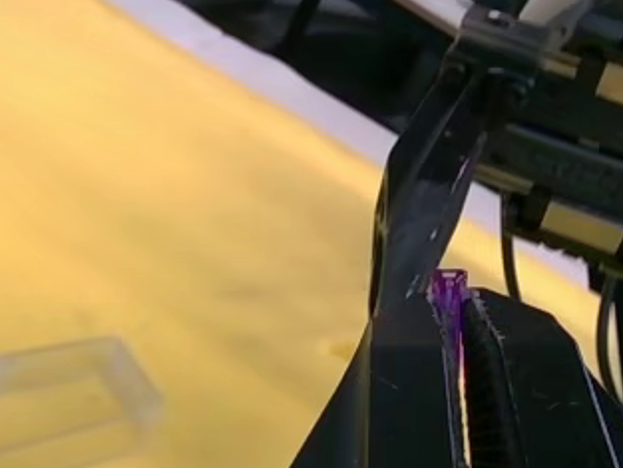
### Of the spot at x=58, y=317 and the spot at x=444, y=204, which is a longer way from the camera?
the spot at x=58, y=317

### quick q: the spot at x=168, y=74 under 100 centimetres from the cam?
yes

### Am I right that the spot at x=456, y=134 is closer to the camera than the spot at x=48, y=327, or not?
yes

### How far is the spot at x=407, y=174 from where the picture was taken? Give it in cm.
approximately 14.1 centimetres

